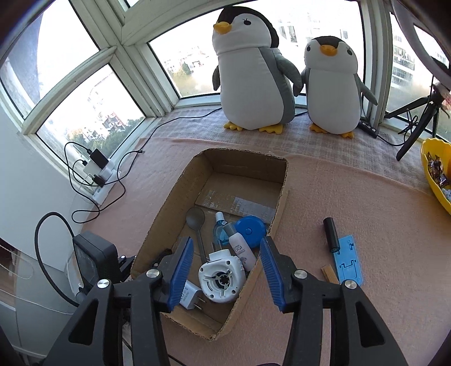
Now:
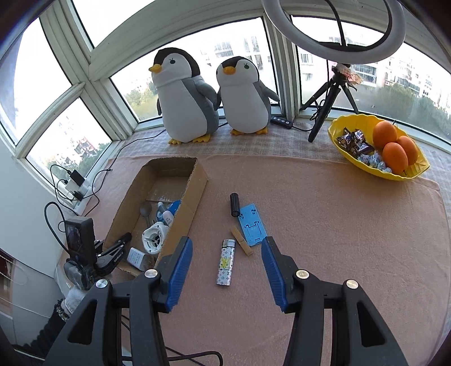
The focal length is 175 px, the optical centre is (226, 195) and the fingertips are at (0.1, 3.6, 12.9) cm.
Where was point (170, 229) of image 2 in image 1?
[251, 272]
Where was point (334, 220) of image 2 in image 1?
[419, 263]
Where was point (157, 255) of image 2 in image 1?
[224, 305]
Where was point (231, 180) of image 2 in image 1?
[320, 195]
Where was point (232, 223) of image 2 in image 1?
[324, 259]
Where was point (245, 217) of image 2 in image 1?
[342, 253]
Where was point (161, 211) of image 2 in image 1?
[228, 232]
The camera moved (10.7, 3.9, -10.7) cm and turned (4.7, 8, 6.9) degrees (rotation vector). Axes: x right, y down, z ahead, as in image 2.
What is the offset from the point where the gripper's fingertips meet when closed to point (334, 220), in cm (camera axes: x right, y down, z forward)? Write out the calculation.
Same point in image 1: (419, 263)
Lens distortion: too large to triangulate
Depth ≈ 26.9 cm
Right of the camera ≈ 19.5 cm
Down from the camera ≈ 4.3 cm
From the fingertips = (right, down, depth) − fingertips = (19.5, 4.3, 26.9) − (0.1, 3.6, 12.9) = (19.4, 0.7, 14.0) cm
Between the fingers? no
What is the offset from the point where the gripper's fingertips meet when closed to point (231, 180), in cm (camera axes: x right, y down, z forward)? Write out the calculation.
Same point in image 1: (320, 195)
Lens distortion: too large to triangulate
Depth ≈ 38.3 cm
Right of the camera ≈ 1.1 cm
Down from the camera ≈ -3.5 cm
From the fingertips = (right, down, depth) − fingertips = (1.1, -3.5, 38.3) − (0.1, 3.6, 12.9) = (1.0, -7.1, 25.4) cm
Between the fingers? no
